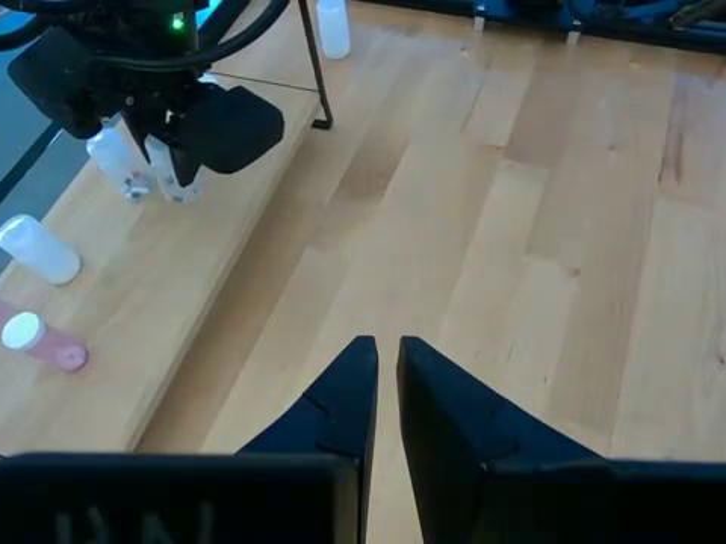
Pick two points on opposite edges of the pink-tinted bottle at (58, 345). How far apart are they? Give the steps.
Physical size ≈ 6.2 cm
Opposite edges: (6, 324), (87, 358)
Size in the image = √((87 − 6)² + (358 − 324)²) = 88 px
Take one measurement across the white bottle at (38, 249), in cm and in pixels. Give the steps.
Physical size ≈ 3.2 cm
Opposite edges: (26, 265), (52, 233)
Size in the image = √((52 − 26)² + (265 − 233)²) = 41 px
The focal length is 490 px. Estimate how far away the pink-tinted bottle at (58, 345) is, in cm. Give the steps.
Depth = focal length × physical size ÷ size in the image = 490 × 6.2 ÷ 88 = 34.5 cm
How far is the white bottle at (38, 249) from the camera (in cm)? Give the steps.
Depth = focal length × physical size ÷ size in the image = 490 × 3.2 ÷ 41 = 38.2 cm
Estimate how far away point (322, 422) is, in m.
0.066
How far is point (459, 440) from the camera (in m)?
0.066
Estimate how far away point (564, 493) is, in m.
0.041
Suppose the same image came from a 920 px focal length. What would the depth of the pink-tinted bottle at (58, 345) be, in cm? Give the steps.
Depth = focal length × physical size ÷ size in the image = 920 × 6.2 ÷ 88 = 64.8 cm
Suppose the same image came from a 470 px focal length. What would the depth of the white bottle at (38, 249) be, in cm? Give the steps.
Depth = focal length × physical size ÷ size in the image = 470 × 3.2 ÷ 41 = 36.7 cm
